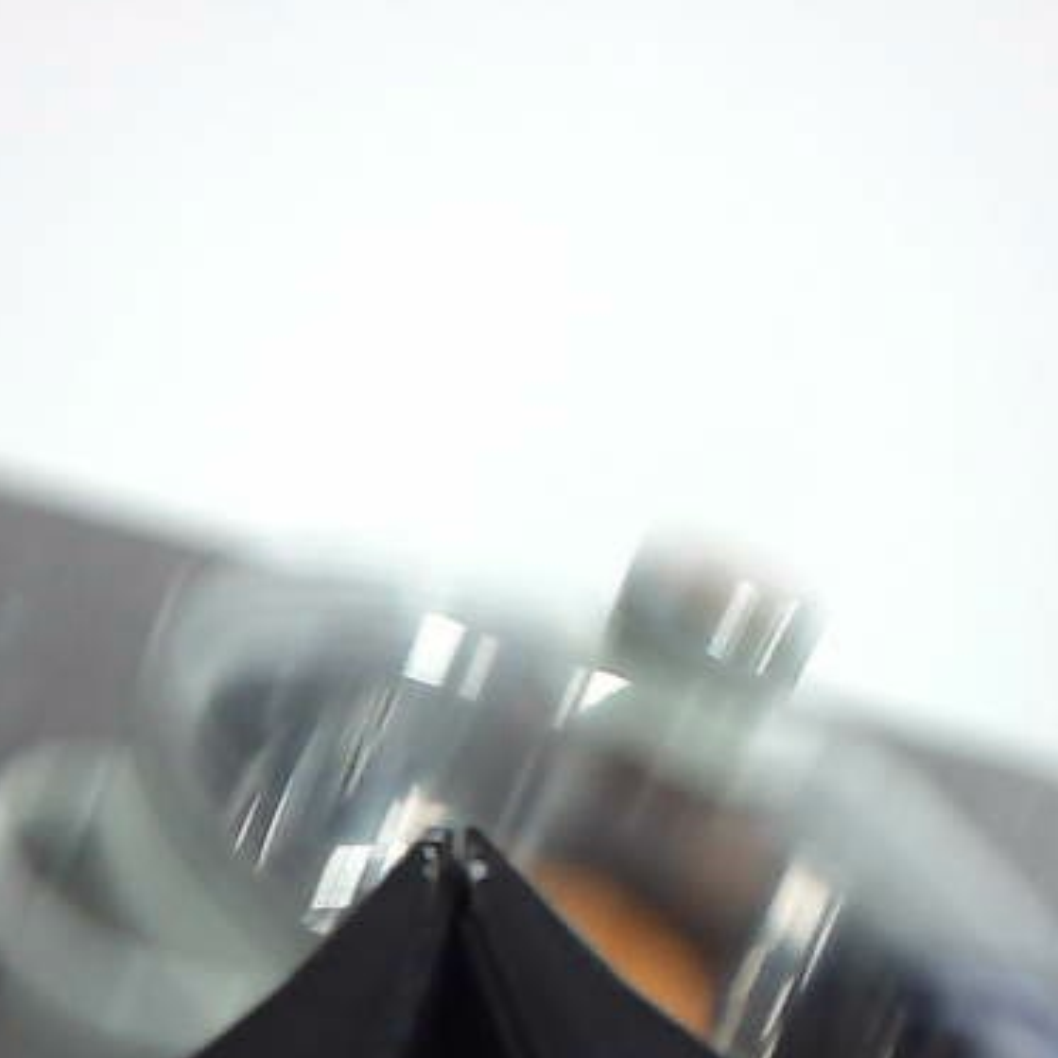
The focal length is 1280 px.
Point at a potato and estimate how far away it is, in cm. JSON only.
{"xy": [636, 945], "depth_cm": 34.2}
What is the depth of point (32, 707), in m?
0.52
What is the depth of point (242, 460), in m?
0.82
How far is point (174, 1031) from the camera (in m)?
0.21
